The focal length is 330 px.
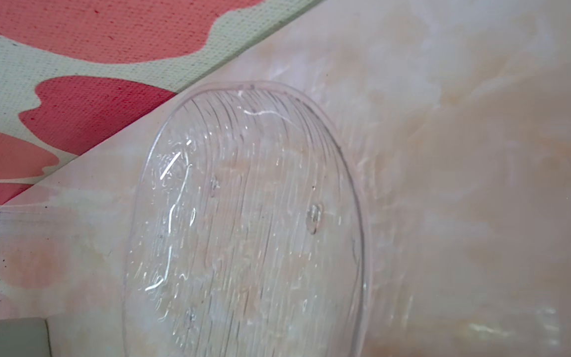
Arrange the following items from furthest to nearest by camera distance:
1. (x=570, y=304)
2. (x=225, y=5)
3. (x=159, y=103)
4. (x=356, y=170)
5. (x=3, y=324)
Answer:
(x=3, y=324) > (x=159, y=103) > (x=225, y=5) > (x=356, y=170) > (x=570, y=304)

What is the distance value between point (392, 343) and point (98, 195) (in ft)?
0.869

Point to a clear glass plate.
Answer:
(243,248)

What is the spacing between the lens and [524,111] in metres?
0.081

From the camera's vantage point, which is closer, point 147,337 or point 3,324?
point 147,337

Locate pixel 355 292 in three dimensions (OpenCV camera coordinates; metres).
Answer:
(0.024, 0.036, 0.108)

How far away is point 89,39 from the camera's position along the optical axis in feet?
0.663

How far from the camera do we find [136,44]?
0.205 m

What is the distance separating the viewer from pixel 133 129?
0.252 meters

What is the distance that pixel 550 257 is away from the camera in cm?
7.2

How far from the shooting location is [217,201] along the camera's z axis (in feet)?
0.556

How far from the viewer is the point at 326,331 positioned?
114 mm

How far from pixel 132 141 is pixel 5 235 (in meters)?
0.442

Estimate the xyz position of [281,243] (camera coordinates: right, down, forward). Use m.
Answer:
(-0.001, 0.025, 0.135)

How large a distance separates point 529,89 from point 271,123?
95 mm

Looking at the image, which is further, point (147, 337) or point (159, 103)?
point (159, 103)

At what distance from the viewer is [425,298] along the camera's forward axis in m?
0.091

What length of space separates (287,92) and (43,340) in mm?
343
